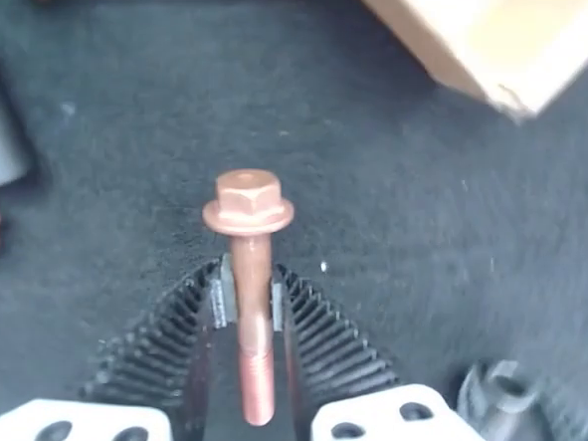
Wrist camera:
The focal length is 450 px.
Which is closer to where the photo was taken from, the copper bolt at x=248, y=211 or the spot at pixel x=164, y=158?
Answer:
The copper bolt at x=248, y=211
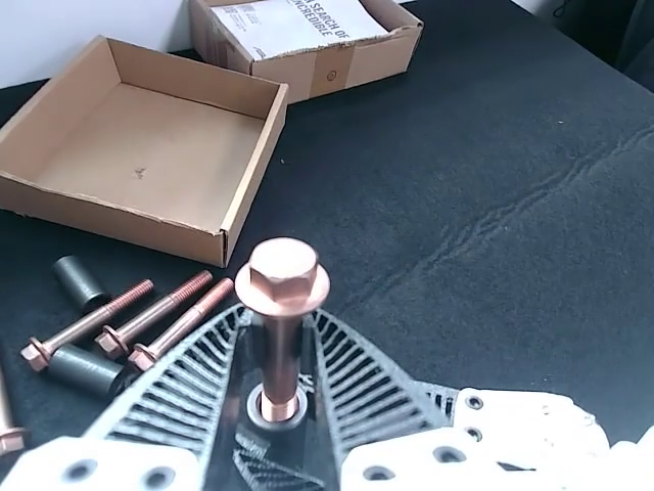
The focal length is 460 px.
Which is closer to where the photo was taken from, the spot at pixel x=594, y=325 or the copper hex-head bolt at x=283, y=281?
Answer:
The copper hex-head bolt at x=283, y=281
